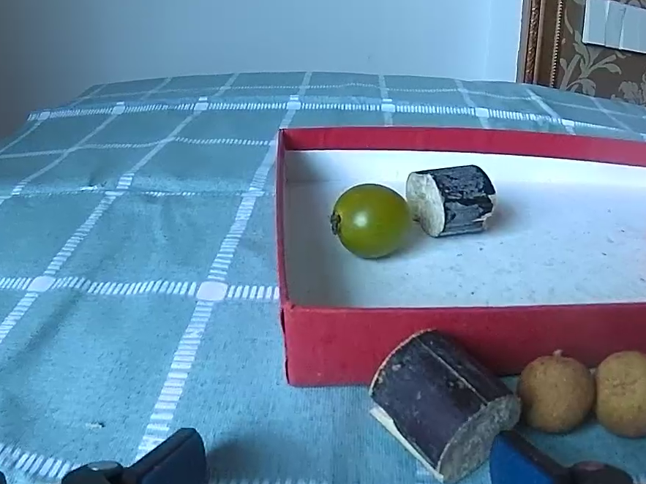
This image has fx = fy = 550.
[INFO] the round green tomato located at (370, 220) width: 34 millimetres.
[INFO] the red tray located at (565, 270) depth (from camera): 251 millimetres.
